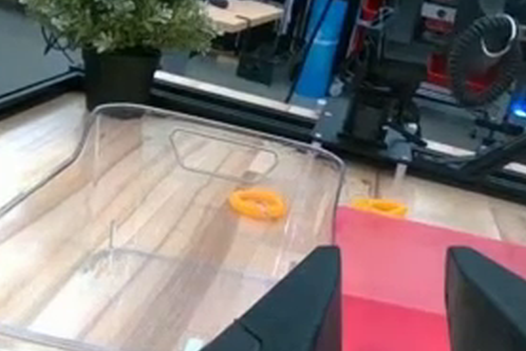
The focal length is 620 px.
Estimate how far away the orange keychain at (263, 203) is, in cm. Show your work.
Physical span ~ 5.3 cm
Opposite edges: (230, 203), (285, 203)
Span in the image = 285 - 230 = 55 px
Depth = focal length * physical span / span in the image = 620 * 5.3 / 55 = 59.7 cm
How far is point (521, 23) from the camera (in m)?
0.443
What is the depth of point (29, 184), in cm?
50.5
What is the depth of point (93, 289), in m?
0.400
